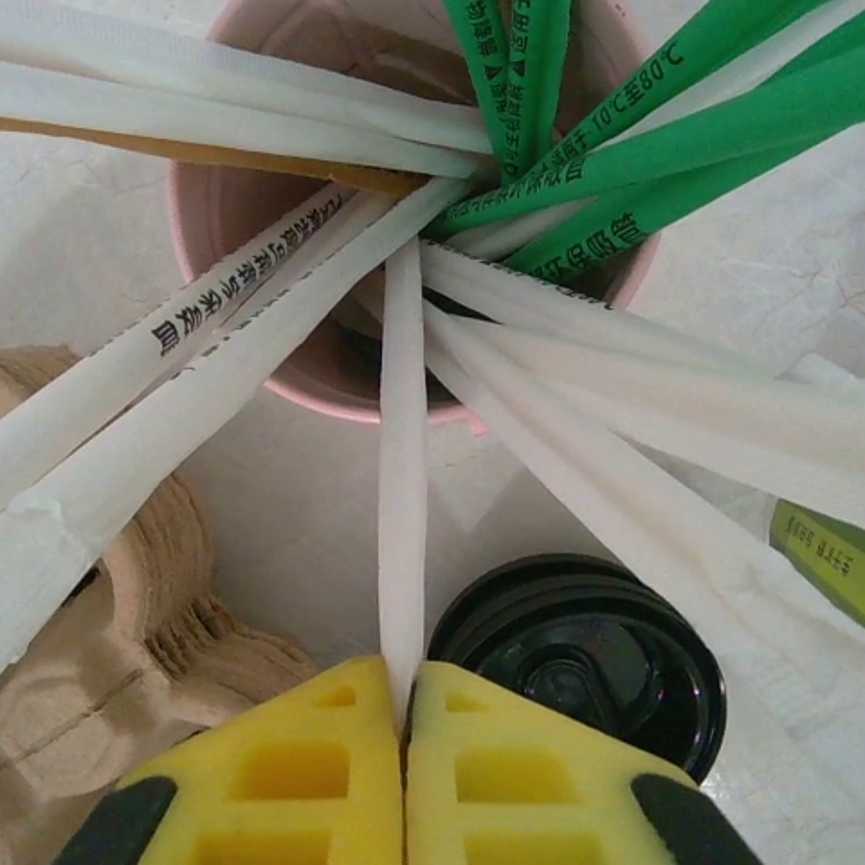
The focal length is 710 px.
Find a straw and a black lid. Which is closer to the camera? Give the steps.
Straw: pixel (862, 85), depth ≈ 7.1 cm
Black lid: pixel (563, 629), depth ≈ 22.3 cm
Depths: 7.1 < 22.3
Closer: straw
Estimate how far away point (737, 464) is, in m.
0.086
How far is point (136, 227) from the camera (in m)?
0.260
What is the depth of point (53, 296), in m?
0.268
